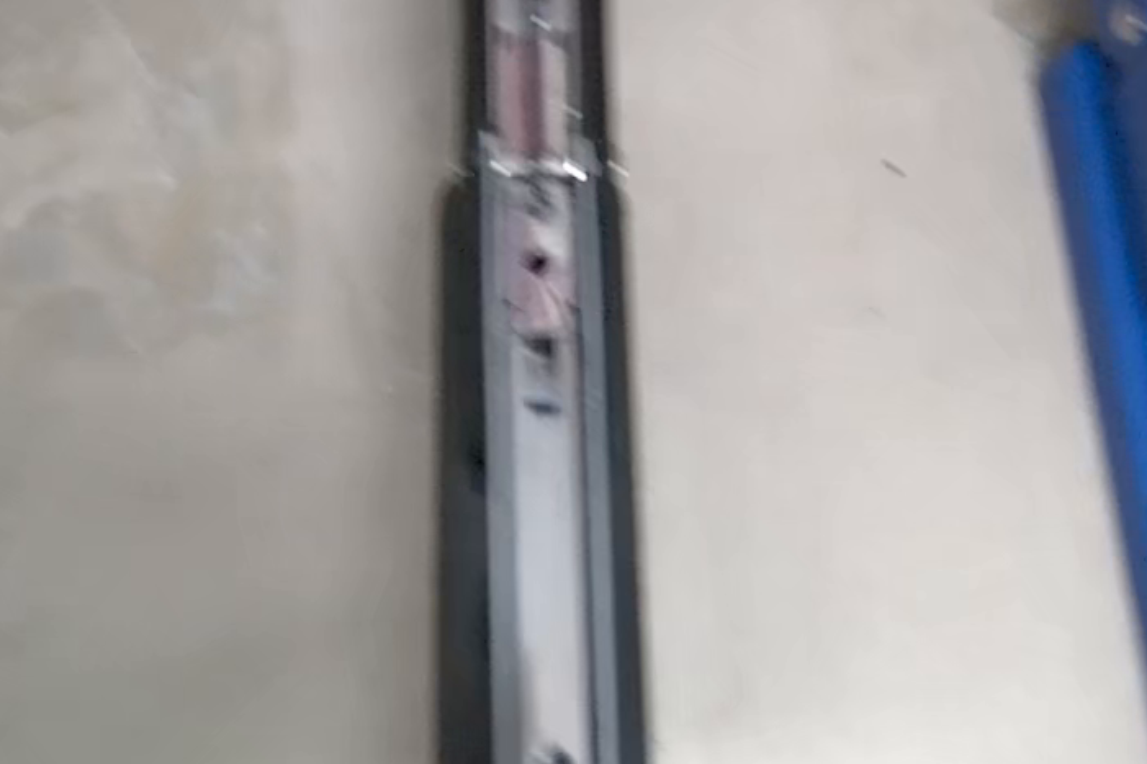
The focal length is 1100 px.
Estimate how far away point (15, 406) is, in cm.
18.3
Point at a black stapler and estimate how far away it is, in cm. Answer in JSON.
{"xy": [542, 597], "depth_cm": 16.5}
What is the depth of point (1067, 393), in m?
0.20
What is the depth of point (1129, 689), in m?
0.19
